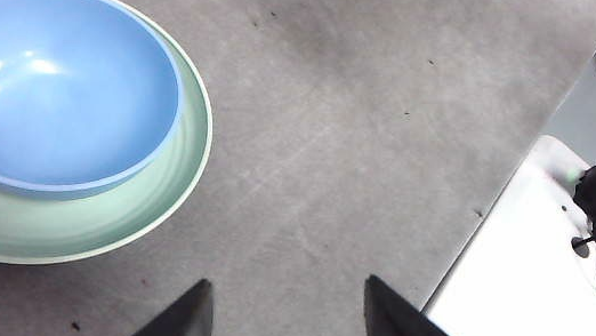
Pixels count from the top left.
For the jaws to reach the blue bowl at 49,90, they need to travel 15 cm left, 0 cm up and 21 cm forward.
